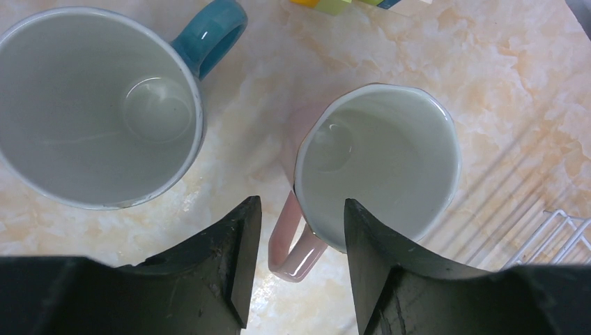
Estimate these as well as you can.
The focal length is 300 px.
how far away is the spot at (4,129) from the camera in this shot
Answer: Maybe 11.7 centimeters.
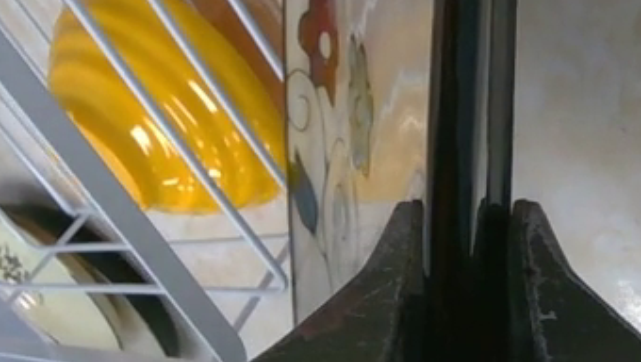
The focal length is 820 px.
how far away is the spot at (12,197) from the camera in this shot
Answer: Maybe 68.0 centimeters.
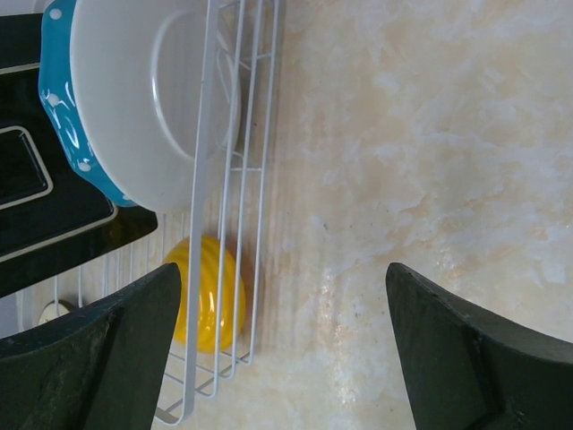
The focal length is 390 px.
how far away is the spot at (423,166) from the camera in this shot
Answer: Maybe 30.5 centimeters.
